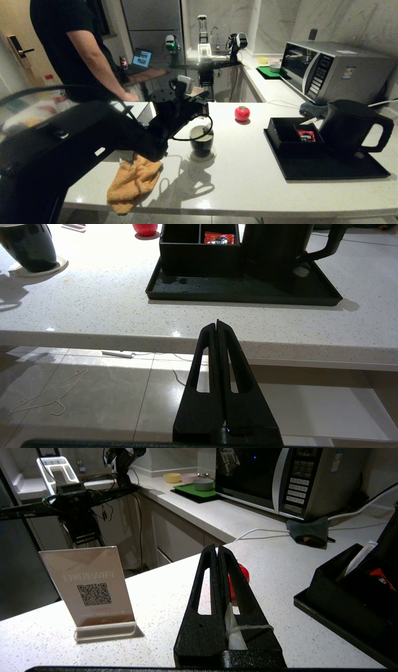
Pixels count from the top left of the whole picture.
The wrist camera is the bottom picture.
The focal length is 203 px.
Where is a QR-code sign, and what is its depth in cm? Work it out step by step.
Position in the image: (90, 591)
Opposite edges: (62, 600), (126, 583)
Apparent size = sqrt((126 - 62)**2 + (600 - 583)**2) = 66 px
True size ~ 10.1 cm
Depth = focal length * true size / apparent size = 203 * 10.1 / 66 = 31.1 cm
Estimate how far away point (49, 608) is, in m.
0.386
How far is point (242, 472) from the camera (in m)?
0.782
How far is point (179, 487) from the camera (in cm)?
104.5
